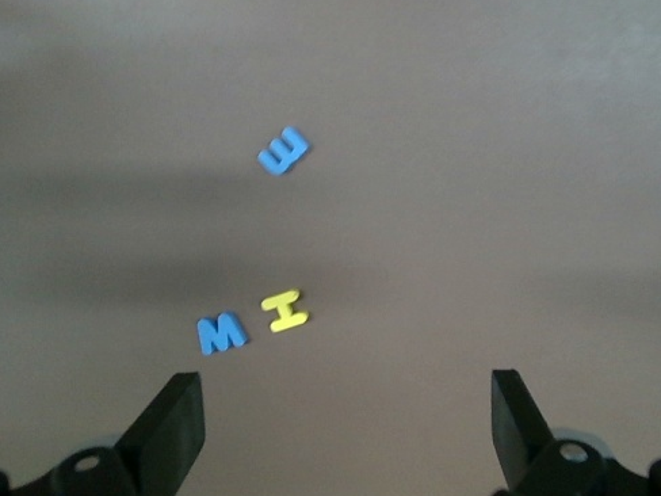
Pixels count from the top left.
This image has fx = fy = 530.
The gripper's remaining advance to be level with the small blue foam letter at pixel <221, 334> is 27.0 centimetres.
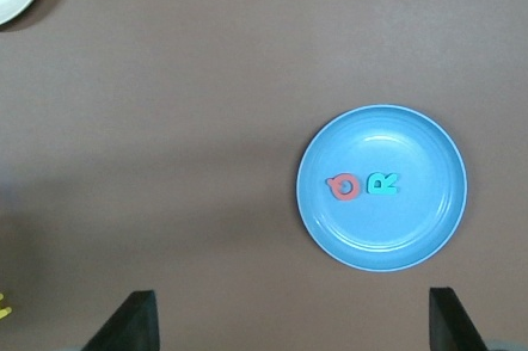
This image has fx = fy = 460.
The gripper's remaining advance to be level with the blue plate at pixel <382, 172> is 38.5 centimetres.
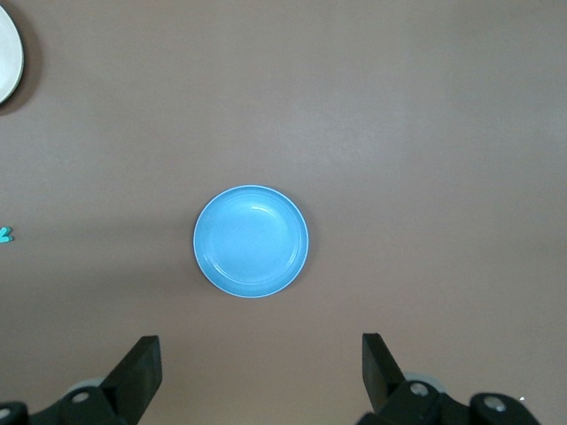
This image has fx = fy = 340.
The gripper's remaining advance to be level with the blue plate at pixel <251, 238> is 44.1 centimetres.
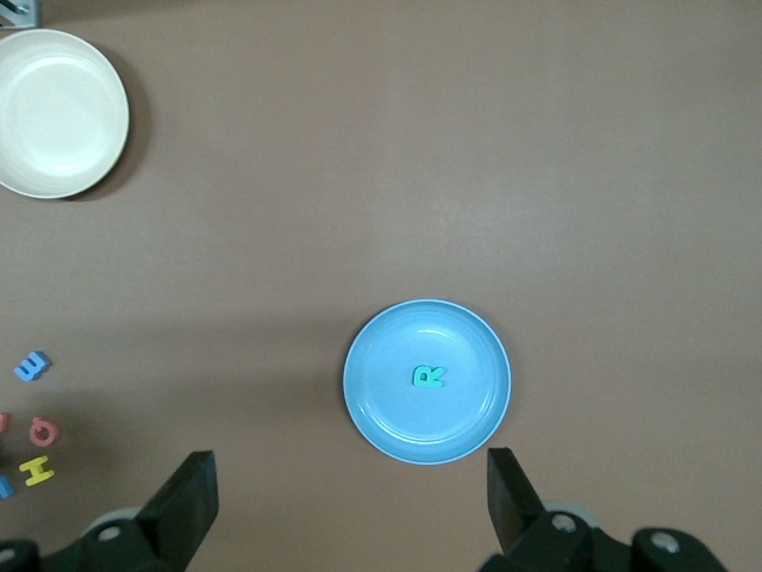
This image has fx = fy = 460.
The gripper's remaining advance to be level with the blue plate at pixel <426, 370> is 38.5 centimetres.
